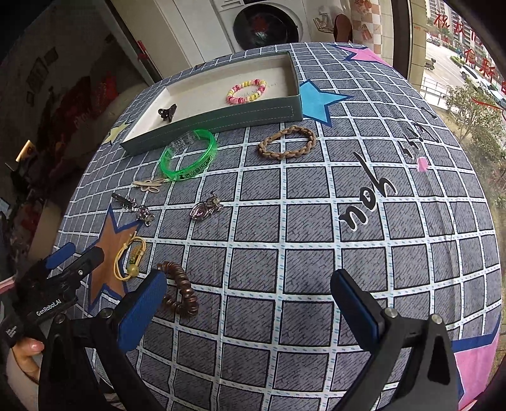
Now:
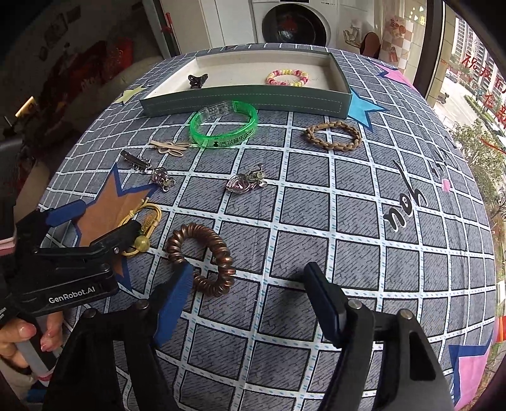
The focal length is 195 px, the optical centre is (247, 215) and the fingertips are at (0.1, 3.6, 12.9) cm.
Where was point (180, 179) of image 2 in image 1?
[158, 213]
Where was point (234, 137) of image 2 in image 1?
[195, 167]
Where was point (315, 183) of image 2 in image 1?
[267, 197]
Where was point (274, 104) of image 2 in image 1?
[231, 124]
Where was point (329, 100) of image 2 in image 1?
[279, 107]
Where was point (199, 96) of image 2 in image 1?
[168, 131]
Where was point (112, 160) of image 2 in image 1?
[107, 201]
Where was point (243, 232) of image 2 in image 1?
[205, 253]
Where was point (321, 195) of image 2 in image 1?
[271, 208]
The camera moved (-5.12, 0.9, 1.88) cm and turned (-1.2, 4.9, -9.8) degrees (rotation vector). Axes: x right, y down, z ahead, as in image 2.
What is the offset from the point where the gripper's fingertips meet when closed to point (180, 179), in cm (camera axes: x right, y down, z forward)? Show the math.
Same point in image 1: (158, 213)
Lens distortion: too large to triangulate
Depth by eye ≈ 17.4 cm
Right of the camera ≈ -6.3 cm
Down from the camera ≈ -3.5 cm
From the fingertips = (right, down, depth) - fingertips = (-6.3, -3.5, 17.4) - (0.1, 3.6, 12.9) = (-6.4, -7.1, 4.5) cm
Between the fingers? no
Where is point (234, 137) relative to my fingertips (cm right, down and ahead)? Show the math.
Same point in image 1: (195, 167)
Lens distortion: small
Corrected for the turn = (195, 167) rotated by (1.2, -4.9, 9.8) degrees = (186, 152)
Shift in x = 186 - 234 = -48 px
Pixels from centre = 186 - 247 = -61 px
Depth = (focal length · move right - pixels from centre · move ahead) / shift = (195 · (-5.12) - (-61) · 1.88) / (-48) = (-998.4 - (-114.68)) / (-48) = -883.72 / (-48) = 18.4 cm
Right of the camera ≈ -1.3 cm
Down from the camera ≈ -7.9 cm
From the fingertips = (right, down, depth) - fingertips = (-1.3, -7.9, 18.4) - (0.1, 3.6, 12.9) = (-1.4, -11.5, 5.5) cm
Between the fingers? no
